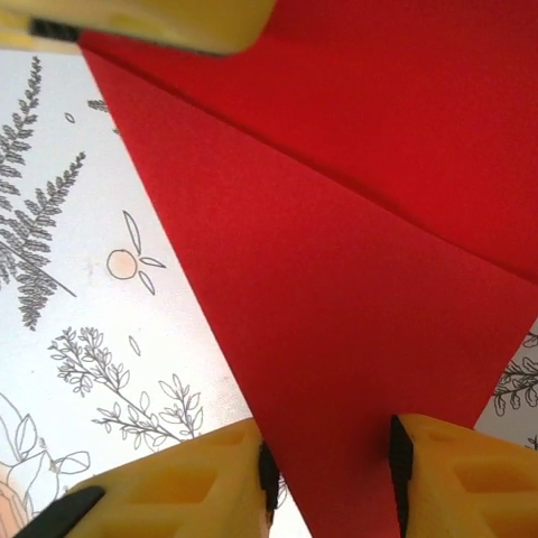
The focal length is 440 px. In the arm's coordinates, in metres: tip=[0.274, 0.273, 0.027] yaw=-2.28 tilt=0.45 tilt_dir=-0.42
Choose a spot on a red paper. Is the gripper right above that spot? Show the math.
Red paper: pixel (351, 319)
Going straight down, the gripper lands at: (338, 427)
Error right in the picture ~ 0.003 m
Error up in the picture ~ 0.024 m
Picture right, in the arm's axes = (cos(yaw), sin(yaw)) = (cos(-2.28), sin(-2.28)) = (-0.651, -0.759)
Picture up, in the arm's axes = (-sin(yaw), cos(yaw)) = (0.759, -0.651)
Move = error right * picture right + error up * picture up = 0.003 * (-0.651, -0.759) + 0.024 * (0.759, -0.651) = (0.016, -0.018) m
Target = tip + move = (0.274, 0.273) + (0.016, -0.018) = (0.290, 0.255) m
Distance to move = sqrt(0.016**2 + (-0.018)**2) = 0.024 m
Lined up (within 0.02 m)? 0.024 >= 0.02, so no
